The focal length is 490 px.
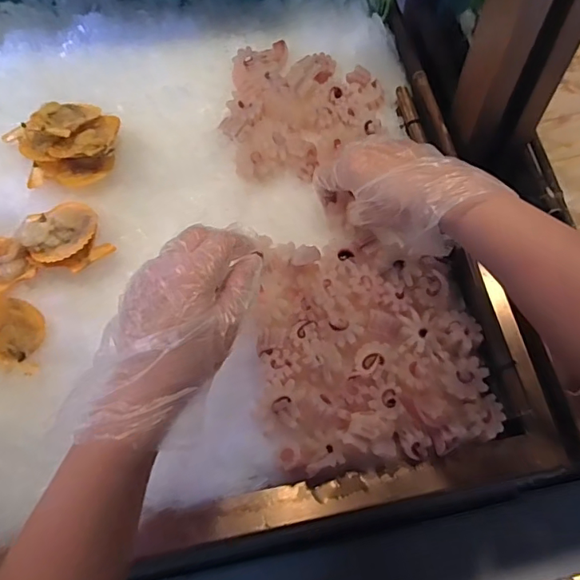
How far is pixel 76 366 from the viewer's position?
419 millimetres

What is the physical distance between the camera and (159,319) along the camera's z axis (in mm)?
300

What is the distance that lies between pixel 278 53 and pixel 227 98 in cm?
7.7

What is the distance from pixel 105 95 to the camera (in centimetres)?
50.5

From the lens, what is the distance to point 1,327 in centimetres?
41.7

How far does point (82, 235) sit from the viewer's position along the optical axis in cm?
43.3

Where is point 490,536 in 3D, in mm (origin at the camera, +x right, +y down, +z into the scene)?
(226, 276, 537)

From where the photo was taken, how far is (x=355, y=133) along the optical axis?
48.7 centimetres

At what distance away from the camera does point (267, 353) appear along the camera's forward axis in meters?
0.421

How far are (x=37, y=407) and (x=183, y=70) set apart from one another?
355 millimetres

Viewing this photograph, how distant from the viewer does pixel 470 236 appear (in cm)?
34.3

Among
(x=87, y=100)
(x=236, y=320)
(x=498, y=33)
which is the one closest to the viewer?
(x=236, y=320)

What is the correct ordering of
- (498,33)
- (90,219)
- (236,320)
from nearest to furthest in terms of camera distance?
(236,320), (498,33), (90,219)

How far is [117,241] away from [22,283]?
0.273ft

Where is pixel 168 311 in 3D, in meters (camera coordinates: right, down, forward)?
(-0.073, 0.012, 0.301)

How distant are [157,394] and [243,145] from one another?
11.22 inches

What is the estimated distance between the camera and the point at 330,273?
442 millimetres

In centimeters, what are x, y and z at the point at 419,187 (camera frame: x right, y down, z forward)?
(9.5, -7.5, 34.7)

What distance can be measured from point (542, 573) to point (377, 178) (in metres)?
0.462

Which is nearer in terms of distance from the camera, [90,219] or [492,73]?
[492,73]

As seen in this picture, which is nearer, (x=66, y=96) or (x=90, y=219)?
(x=90, y=219)

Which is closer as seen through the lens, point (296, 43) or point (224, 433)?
point (224, 433)

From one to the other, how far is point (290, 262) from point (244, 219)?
0.242 feet
